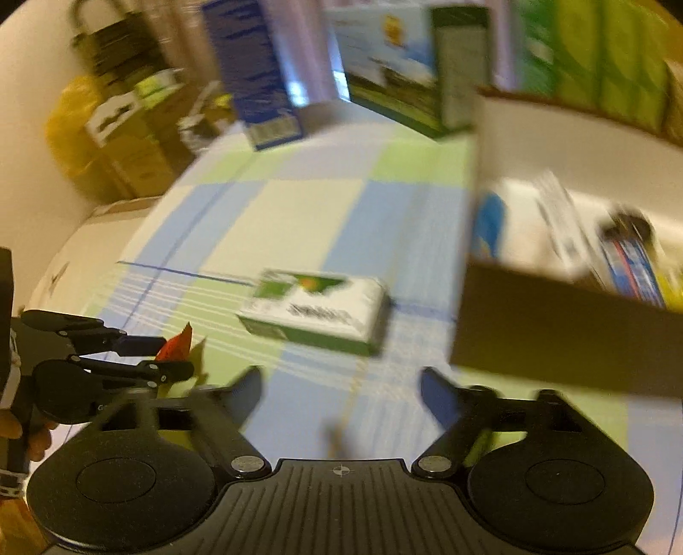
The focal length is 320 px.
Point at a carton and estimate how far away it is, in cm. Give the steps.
Position in the image: (316, 311)
Endpoints: (307, 345), (321, 274)
Apparent size = √((321 − 307)² + (345 − 274)²) = 72 px
Real size ≈ 5.8 cm
Depth = focal length × real size / apparent size = 320 × 5.8 / 72 = 25.8 cm
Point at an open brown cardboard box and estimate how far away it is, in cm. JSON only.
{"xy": [555, 341], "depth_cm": 14.7}
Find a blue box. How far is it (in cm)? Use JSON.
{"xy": [260, 72], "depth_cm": 37.1}
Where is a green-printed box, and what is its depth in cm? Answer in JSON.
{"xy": [396, 72], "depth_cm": 37.0}
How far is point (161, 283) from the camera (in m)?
0.347
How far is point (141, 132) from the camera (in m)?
0.839
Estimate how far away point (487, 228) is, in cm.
25.0
